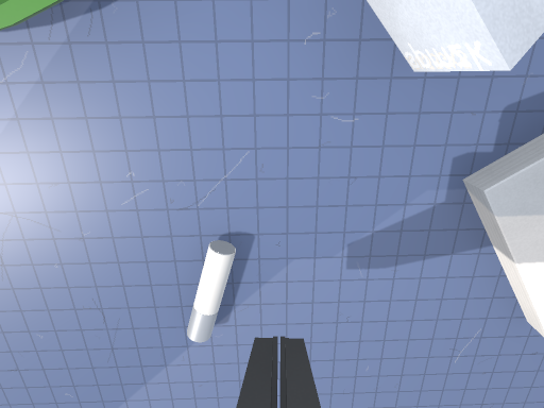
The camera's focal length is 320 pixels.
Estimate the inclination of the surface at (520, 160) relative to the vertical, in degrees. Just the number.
0
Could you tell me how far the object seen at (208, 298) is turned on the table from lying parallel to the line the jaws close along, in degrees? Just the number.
73
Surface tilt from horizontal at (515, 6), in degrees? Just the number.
22
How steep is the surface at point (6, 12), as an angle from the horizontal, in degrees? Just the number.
0
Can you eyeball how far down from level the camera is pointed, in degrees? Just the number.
68
